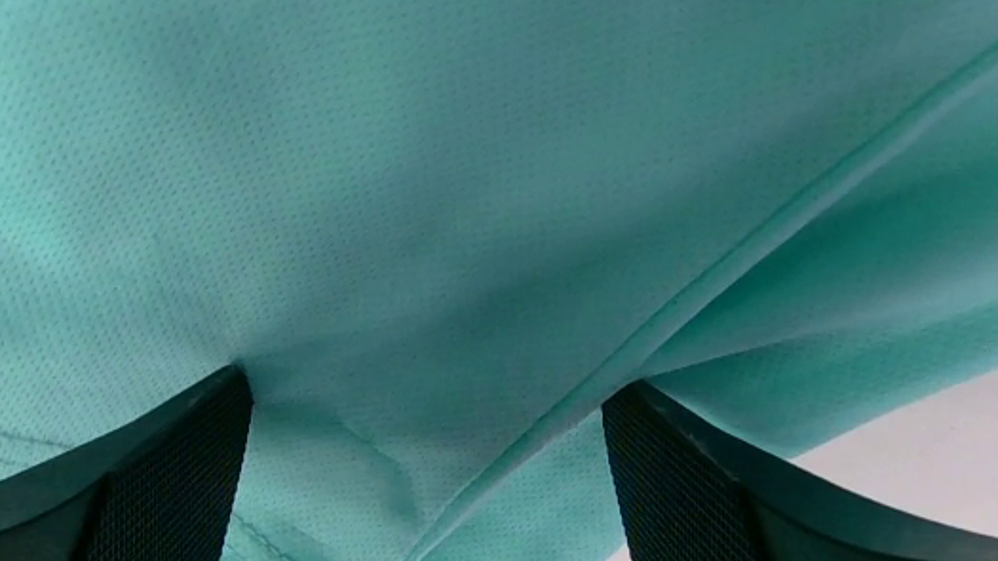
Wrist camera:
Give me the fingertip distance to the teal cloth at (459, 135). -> 0.052 metres
